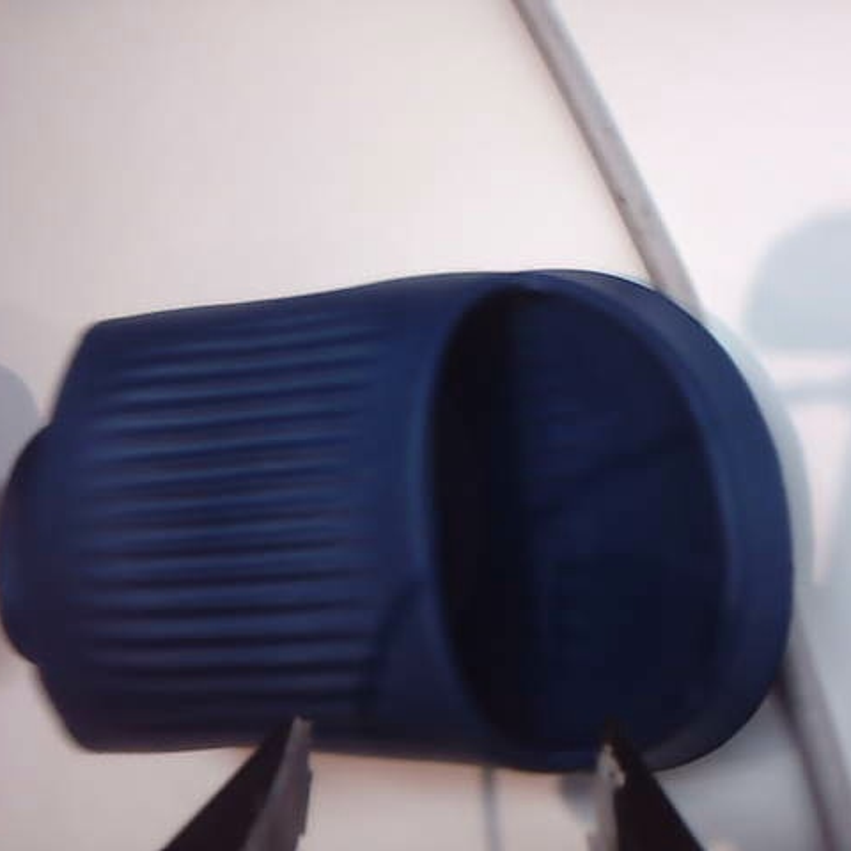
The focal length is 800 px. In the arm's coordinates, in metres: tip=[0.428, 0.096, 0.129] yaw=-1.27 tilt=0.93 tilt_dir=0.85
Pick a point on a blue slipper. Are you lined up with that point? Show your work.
Blue slipper: pixel (577, 483)
Where the gripper would land if it went straight down: (693, 687)
Gap right in the picture ≈ -0.025 m
Gap up in the picture ≈ 0.039 m
Picture right, in the arm's axes = (cos(yaw), sin(yaw)) = (cos(-1.27), sin(-1.27)) = (0.296, -0.955)
Picture up, in the arm's axes = (-sin(yaw), cos(yaw)) = (0.955, 0.296)
Move = gap right × picture right + gap up × picture up = -0.025 × (0.296, -0.955) + 0.039 × (0.955, 0.296) = (0.030, 0.035) m
Goal = tip + move = (0.428, 0.096) + (0.030, 0.035) = (0.458, 0.131) m
Length of the move = √(0.030² + 0.035²) = 0.046 m
Lined up (within 0.02 m)? 0.046 ≥ 0.02, so no
